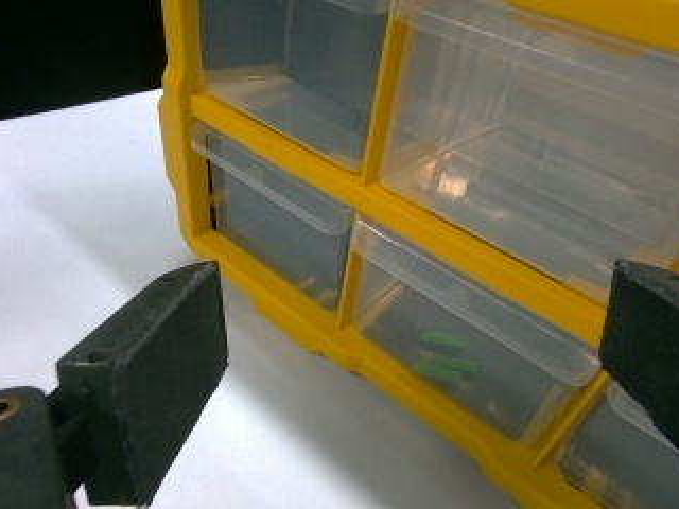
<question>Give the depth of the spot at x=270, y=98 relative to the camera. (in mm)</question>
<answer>226 mm</answer>
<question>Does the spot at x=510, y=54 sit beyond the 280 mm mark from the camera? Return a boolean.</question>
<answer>False</answer>
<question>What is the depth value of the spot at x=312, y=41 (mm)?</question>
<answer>196 mm</answer>
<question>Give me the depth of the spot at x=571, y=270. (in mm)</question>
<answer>162 mm</answer>
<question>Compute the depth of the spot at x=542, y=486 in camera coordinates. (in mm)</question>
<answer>202 mm</answer>
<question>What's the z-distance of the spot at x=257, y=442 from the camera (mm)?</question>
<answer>233 mm</answer>
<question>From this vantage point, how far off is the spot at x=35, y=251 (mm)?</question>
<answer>322 mm</answer>
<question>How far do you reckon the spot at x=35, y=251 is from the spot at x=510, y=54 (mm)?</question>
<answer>321 mm</answer>
